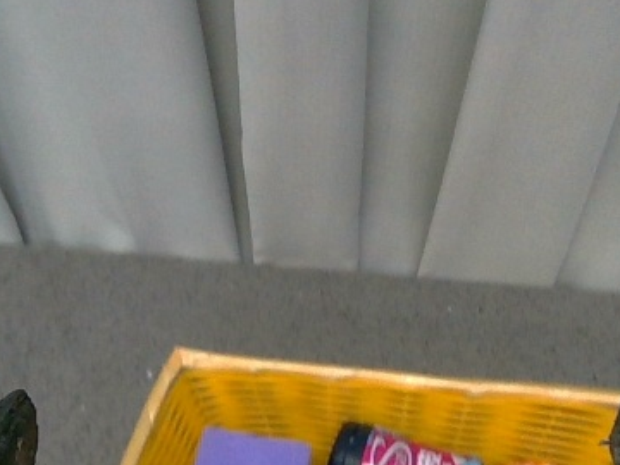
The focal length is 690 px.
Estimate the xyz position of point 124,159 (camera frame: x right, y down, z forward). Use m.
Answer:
(-0.128, -0.050, 0.472)

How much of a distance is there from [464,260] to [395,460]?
0.188 m

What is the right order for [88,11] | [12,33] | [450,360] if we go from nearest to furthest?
[88,11], [12,33], [450,360]

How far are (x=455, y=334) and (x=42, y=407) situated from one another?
11.31 inches

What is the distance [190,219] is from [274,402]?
0.168 meters

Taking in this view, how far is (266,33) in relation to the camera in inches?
14.33

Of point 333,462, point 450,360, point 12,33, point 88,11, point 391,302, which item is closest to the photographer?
point 333,462

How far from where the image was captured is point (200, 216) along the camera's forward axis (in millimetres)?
502

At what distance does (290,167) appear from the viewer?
440mm

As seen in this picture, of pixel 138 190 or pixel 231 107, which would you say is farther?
pixel 138 190

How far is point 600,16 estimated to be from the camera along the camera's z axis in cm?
35.6

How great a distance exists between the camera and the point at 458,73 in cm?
41.1

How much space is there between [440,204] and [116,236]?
0.252 m

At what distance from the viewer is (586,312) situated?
49.9 cm

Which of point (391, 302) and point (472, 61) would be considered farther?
point (391, 302)

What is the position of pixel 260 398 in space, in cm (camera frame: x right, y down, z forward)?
(-2.9, 9.8, 39.9)

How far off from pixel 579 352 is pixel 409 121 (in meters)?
0.197

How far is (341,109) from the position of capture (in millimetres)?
408

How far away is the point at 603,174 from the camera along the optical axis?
0.453m

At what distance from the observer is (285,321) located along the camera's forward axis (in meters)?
0.492

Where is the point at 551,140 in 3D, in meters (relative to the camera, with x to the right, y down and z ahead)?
(0.139, -0.052, 0.413)
